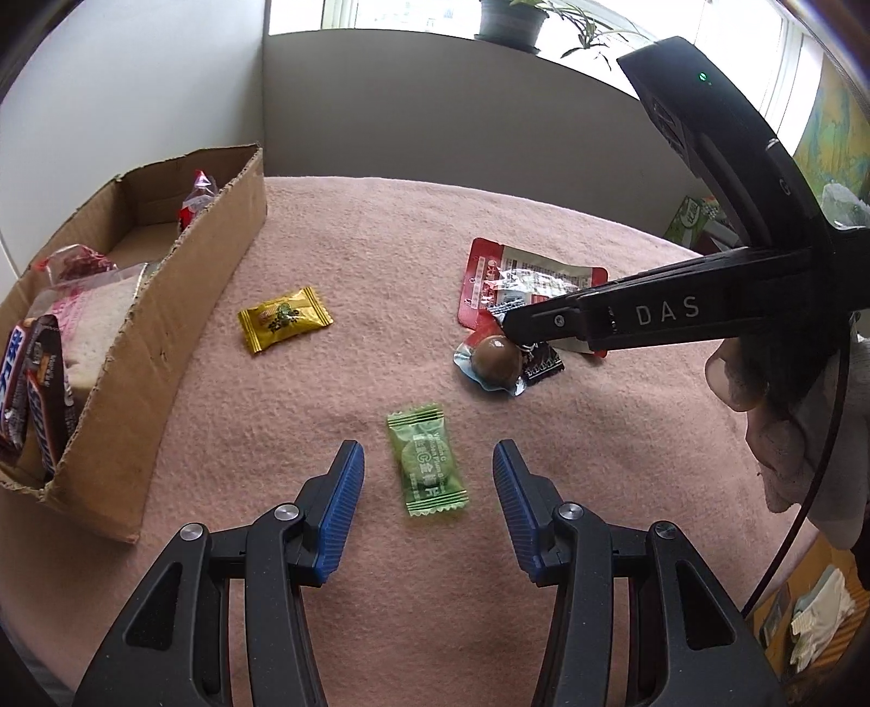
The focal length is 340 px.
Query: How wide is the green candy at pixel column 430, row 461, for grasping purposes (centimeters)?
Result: 2 centimeters
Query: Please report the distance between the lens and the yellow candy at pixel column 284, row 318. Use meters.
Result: 0.16 meters
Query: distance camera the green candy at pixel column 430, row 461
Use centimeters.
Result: 13 centimeters
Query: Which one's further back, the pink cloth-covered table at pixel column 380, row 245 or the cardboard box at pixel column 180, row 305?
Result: the pink cloth-covered table
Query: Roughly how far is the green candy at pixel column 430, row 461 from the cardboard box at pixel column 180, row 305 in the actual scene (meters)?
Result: 0.13 meters
